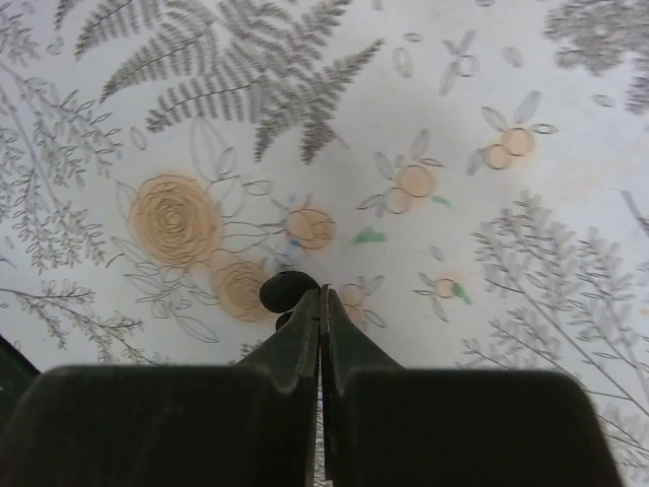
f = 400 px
* **the surface at [445, 235] observed depth:** 149 mm
* **measured distance the surface at [159, 377] to the surface at [218, 58]:** 140 mm
* **deeper of the surface at [159, 377] and the surface at [438, 204]:** the surface at [438, 204]
* **which farther the surface at [561, 119] or the surface at [484, 361]:** the surface at [484, 361]
* **camera depth of the surface at [218, 58]:** 145 mm
* **the surface at [459, 239] depth from viewpoint:** 149 mm
